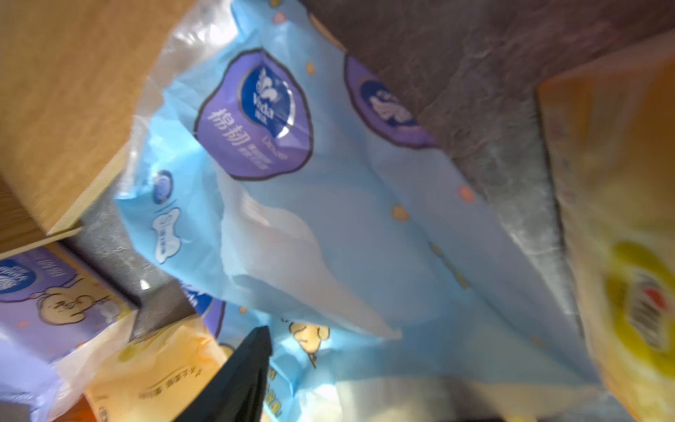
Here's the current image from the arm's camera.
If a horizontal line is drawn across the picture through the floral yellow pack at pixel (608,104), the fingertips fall below it.
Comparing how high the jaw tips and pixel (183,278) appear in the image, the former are lower.
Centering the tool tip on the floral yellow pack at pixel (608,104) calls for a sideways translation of 7 cm right.
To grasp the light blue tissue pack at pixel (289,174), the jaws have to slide left.
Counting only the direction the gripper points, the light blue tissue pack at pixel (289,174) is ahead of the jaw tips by 1 cm.
